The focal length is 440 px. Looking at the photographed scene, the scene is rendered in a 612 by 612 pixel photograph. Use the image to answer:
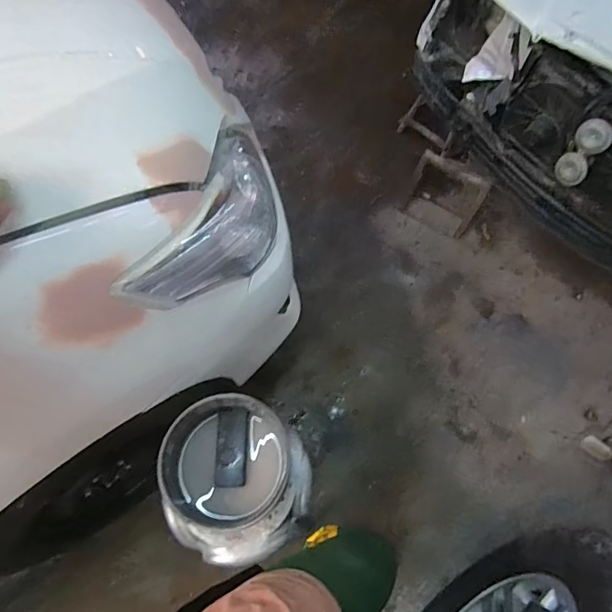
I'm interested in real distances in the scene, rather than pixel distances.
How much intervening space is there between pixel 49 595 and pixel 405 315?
4.832 feet

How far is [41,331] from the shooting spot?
1.904 ft

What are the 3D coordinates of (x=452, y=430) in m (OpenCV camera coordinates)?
(0.506, 0.430, 1.522)

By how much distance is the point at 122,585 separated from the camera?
4.291 feet

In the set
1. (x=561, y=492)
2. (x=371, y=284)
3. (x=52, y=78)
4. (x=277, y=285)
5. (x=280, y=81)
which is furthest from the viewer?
(x=280, y=81)

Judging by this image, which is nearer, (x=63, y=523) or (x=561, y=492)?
(x=63, y=523)

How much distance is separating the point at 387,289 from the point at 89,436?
127.3cm

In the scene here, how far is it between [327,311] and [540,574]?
41.47 inches

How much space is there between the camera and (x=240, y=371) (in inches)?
45.63

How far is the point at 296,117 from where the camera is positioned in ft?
7.27

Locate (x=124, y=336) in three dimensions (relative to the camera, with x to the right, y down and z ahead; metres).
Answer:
(-0.285, 0.048, 0.695)

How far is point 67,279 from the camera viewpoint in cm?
57.5

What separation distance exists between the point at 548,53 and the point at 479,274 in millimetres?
828

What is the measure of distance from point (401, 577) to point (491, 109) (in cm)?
155.9

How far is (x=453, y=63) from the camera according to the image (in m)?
1.75

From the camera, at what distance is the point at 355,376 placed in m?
1.67

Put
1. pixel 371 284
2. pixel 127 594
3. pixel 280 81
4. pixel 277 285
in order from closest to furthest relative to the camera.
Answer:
1. pixel 277 285
2. pixel 127 594
3. pixel 371 284
4. pixel 280 81

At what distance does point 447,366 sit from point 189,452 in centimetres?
109.8

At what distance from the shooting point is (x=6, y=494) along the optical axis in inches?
26.69

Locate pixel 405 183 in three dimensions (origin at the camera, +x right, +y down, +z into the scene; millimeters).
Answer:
(456, -563, 2027)

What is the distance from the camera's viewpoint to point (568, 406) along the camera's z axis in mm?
1582

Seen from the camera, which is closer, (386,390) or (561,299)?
(386,390)

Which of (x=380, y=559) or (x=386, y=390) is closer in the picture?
(x=380, y=559)
